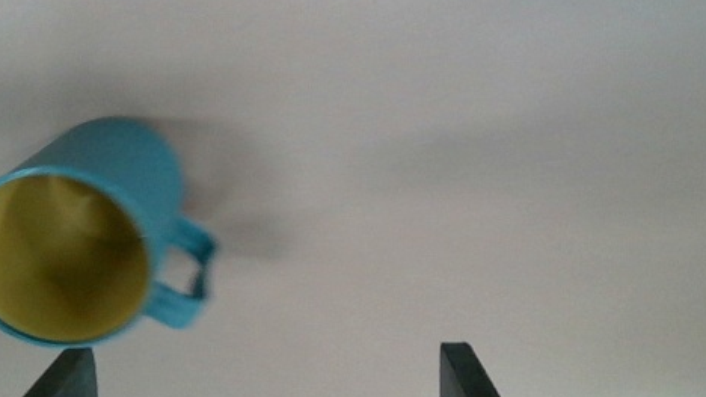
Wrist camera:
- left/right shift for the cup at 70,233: left 4 in
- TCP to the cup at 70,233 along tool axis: 5 in
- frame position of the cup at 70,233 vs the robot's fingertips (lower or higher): higher
